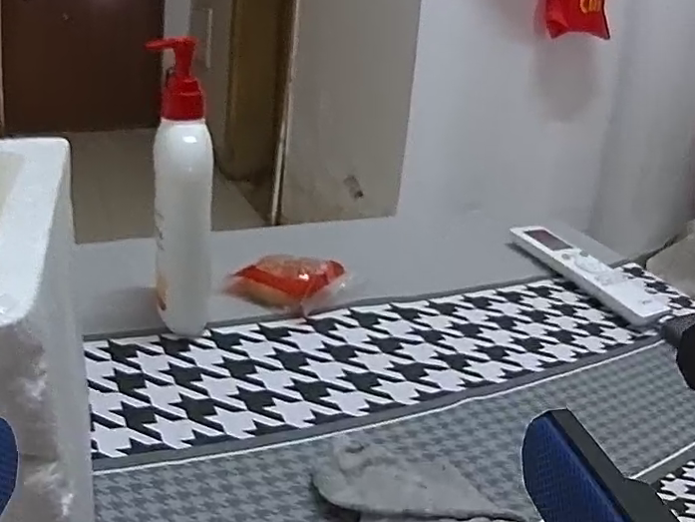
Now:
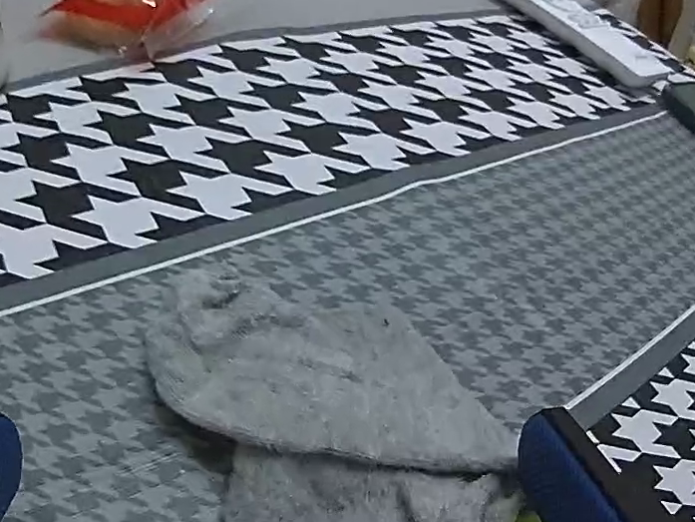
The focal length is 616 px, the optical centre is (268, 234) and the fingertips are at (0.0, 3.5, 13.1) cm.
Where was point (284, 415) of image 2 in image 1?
[386, 498]
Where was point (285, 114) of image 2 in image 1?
[390, 357]
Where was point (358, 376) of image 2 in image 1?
[425, 485]
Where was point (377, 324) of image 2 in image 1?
[438, 468]
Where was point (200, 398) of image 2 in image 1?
[342, 494]
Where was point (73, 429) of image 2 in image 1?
[269, 512]
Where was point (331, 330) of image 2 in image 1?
[412, 468]
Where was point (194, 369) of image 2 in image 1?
[340, 481]
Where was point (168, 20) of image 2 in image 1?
[316, 291]
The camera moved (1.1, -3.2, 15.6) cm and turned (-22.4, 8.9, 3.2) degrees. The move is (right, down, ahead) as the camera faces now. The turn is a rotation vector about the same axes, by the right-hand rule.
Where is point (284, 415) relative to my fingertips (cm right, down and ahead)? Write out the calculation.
Match in image 1: (386, 498)
Lens distortion: too large to triangulate
Depth by eye ~ 13.7 cm
Right of the camera = (x - centre x) * depth / focal length = (284 - 268) * 13.7 / 616 = 0.4 cm
Down from the camera = (y - centre y) * depth / focal length = (415 - 234) * 13.7 / 616 = 4.0 cm
Offset = (right, down, depth) - fingertips = (0.4, 4.0, 13.7) - (0.0, 3.5, 13.1) = (0.4, 0.5, 0.6) cm
Would the fingertips close on that exact spot? yes
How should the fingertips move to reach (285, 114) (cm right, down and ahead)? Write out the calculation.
Match in image 1: (390, 357)
Lens distortion: small
With the camera's turn undone = (390, 357) rotated by (22.4, -8.9, -3.2) degrees = (291, 108)
Parallax in x = 291 - 285 = 6 px, too small to triangulate
Depth by eye ~ 26.5 cm
Right of the camera ~ 0.8 cm
Down from the camera ~ -5.3 cm
Offset = (right, down, depth) - fingertips = (0.8, -5.3, 26.5) - (0.0, 3.5, 13.1) = (0.8, -8.8, 13.4) cm
Would the fingertips close on that exact spot? no
